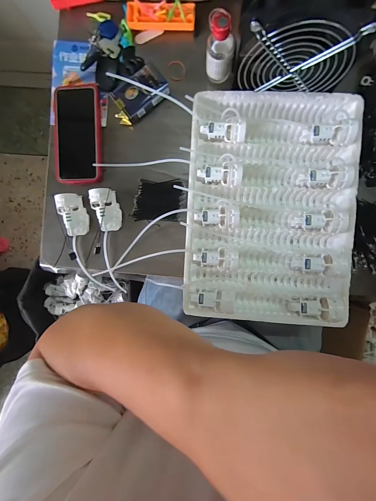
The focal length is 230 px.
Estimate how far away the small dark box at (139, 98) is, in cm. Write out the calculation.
Edges: (117, 118), (165, 78)
Physical span ≈ 10.2 cm
Span in pixels = √((165 − 117)² + (118 − 78)²) = 62 px
Distance from the camera = focal length × physical span ÷ span in pixels = 230 × 10.2 ÷ 62 = 37.8 cm
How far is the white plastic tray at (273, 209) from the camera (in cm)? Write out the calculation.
Edges: (271, 92), (271, 323)
Physical span ≈ 35.9 cm
Span in pixels = 323 − 92 = 231 px
Distance from the camera = focal length × physical span ÷ span in pixels = 230 × 35.9 ÷ 231 = 35.7 cm
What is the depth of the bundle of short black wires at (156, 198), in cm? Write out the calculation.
Edges: (134, 200), (186, 200)
Physical span ≈ 8.8 cm
Span in pixels = 186 − 134 = 52 px
Distance from the camera = focal length × physical span ÷ span in pixels = 230 × 8.8 ÷ 52 = 38.9 cm
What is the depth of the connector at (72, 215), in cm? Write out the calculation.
Edges: (65, 193), (81, 235)
Physical span ≈ 7.5 cm
Span in pixels = √((81 − 65)² + (235 − 193)²) = 45 px
Distance from the camera = focal length × physical span ÷ span in pixels = 230 × 7.5 ÷ 45 = 38.3 cm
